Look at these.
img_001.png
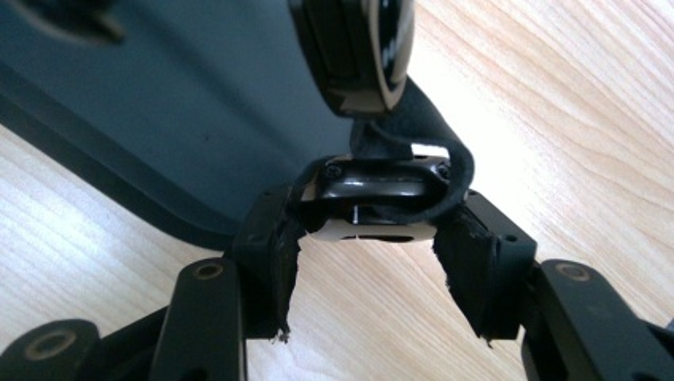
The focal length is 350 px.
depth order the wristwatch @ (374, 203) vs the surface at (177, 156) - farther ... the surface at (177, 156)
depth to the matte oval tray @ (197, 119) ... 203 millimeters
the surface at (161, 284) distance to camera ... 212 millimeters
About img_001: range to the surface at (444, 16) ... 207 millimeters
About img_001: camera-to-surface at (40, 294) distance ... 207 millimeters
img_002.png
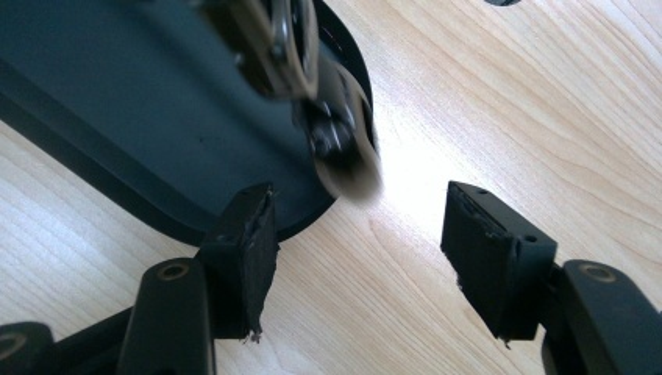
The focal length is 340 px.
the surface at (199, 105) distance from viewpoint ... 206 millimeters
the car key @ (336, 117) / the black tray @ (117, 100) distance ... 176 millimeters
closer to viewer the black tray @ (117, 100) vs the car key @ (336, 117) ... the car key
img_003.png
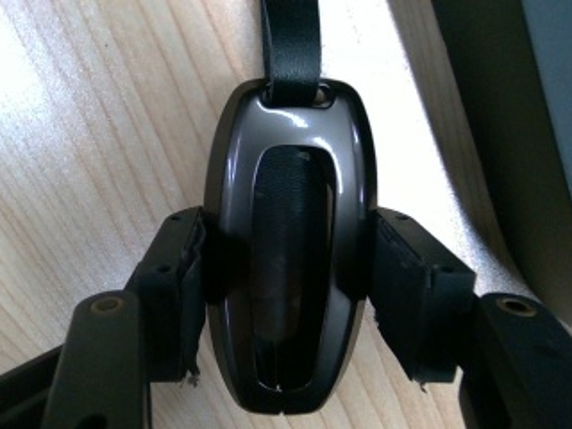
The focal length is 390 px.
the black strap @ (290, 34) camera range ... 70 millimeters
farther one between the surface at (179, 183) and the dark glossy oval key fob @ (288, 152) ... the surface at (179, 183)
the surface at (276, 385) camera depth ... 89 millimeters
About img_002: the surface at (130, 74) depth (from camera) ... 202 millimeters
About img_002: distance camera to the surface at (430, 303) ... 226 millimeters
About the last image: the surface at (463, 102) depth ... 101 millimeters
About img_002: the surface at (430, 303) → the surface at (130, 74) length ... 238 millimeters
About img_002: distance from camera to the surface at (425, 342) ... 227 millimeters
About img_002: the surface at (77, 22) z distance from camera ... 198 millimeters
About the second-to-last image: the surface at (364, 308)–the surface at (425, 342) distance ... 49 millimeters
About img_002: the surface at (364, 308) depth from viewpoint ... 223 millimeters
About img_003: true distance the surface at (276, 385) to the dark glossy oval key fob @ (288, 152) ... 53 millimeters
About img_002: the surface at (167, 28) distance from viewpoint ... 202 millimeters
